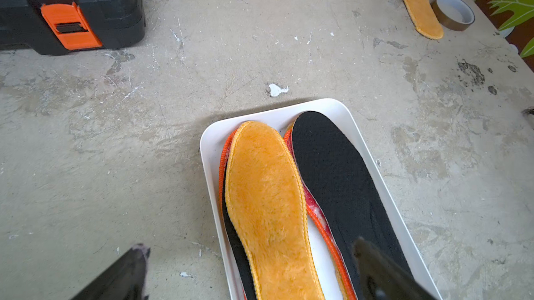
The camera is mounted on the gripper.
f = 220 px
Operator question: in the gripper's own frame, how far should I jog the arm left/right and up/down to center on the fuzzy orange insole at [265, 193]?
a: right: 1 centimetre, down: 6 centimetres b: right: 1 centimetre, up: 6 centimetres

a

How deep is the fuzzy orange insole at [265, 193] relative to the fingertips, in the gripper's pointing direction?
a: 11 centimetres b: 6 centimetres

a

